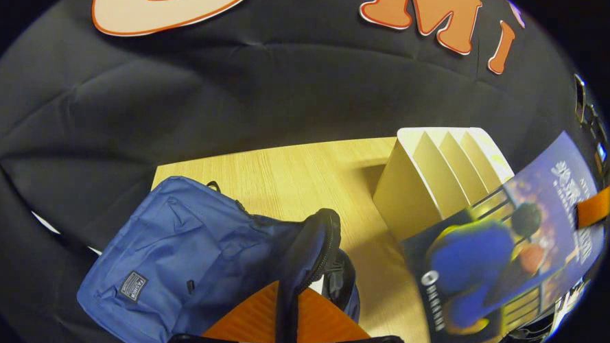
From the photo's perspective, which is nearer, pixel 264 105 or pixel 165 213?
pixel 165 213

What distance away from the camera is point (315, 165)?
569 mm

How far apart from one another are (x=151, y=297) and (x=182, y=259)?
0.240 feet

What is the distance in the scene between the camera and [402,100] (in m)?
0.525

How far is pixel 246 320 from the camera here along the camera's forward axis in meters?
0.077

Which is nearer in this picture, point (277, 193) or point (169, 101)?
point (169, 101)

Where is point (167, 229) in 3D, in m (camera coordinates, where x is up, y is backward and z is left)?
(-0.083, -0.238, 0.180)

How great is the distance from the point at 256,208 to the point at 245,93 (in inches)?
10.73

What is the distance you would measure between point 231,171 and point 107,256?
37.8 centimetres

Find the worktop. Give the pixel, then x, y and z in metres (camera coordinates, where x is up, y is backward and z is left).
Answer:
(291, 178), at (-0.019, -0.528, 0.033)

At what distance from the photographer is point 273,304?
9.5cm

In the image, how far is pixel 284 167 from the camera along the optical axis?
554 mm

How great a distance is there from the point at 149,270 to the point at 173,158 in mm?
359

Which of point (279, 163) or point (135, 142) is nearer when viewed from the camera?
point (135, 142)

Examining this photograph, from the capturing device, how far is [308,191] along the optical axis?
0.503 meters

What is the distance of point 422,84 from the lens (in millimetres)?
485

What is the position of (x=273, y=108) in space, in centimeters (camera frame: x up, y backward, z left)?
(15.5, -44.9, 6.4)

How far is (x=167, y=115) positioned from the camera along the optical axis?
365mm
